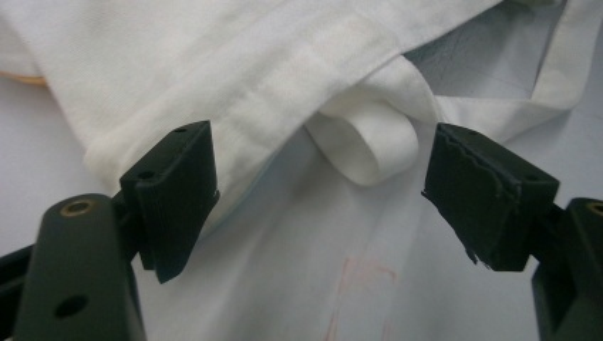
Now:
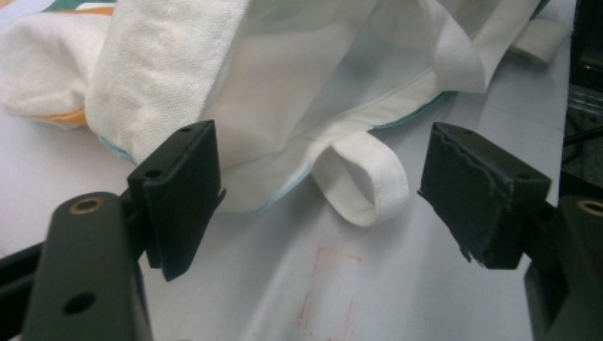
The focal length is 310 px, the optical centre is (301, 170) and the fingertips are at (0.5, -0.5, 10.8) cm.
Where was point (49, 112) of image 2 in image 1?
[4, 70]
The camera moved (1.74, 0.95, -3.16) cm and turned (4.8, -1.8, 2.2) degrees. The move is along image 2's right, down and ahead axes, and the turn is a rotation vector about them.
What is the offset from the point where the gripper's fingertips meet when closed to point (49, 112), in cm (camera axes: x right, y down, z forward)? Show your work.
Same point in image 1: (4, 70)
Lens distortion: small, but the parallax is too slight for a reliable depth
Depth by eye ≈ 19.2 cm
Right of the camera ≈ -15.8 cm
Down from the camera ≈ -3.6 cm
Offset = (right, down, depth) - fingertips = (-15.8, -3.6, 19.2) - (0.5, -0.5, 10.8) = (-16.3, -3.1, 8.4) cm
Between the fingers? no
